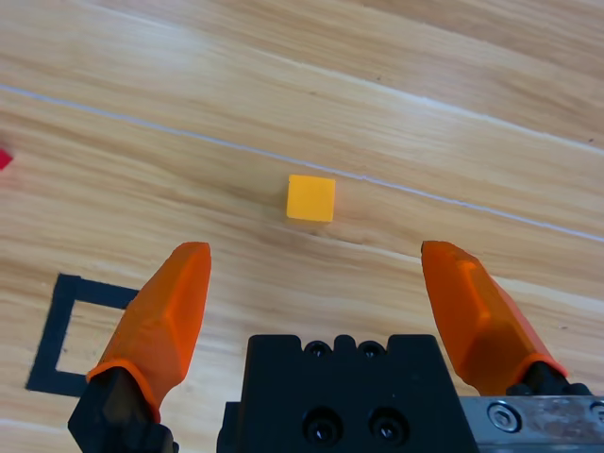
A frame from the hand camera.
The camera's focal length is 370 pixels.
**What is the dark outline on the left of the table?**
It looks like a rectangle marked out in black tape.

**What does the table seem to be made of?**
The table seems to be made of wood.

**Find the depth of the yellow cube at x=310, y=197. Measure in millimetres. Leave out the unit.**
324

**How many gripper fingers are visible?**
There are two gripper fingers visible.

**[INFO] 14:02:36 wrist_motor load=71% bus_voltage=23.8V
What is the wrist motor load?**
The wrist motor load is 71%.

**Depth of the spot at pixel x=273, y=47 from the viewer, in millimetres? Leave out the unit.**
373

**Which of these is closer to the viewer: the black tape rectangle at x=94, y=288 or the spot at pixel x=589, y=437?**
spot at pixel x=589, y=437

